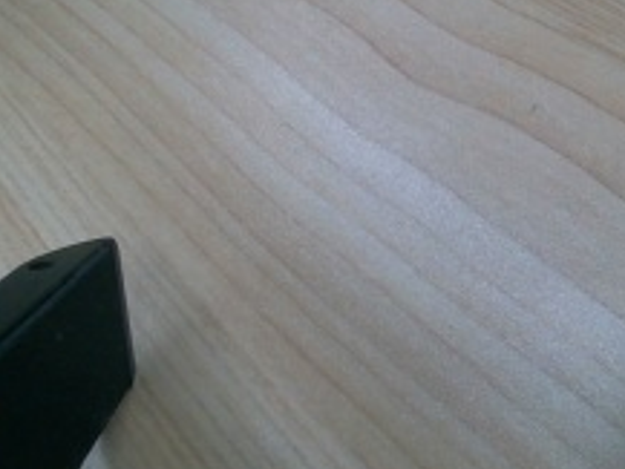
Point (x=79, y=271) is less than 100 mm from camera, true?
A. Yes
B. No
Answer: A
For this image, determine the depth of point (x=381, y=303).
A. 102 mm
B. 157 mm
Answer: A
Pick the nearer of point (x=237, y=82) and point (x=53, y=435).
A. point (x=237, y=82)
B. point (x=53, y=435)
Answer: B
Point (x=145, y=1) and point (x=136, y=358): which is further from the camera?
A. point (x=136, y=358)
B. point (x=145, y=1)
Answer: B
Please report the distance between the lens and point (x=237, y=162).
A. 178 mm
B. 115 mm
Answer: B
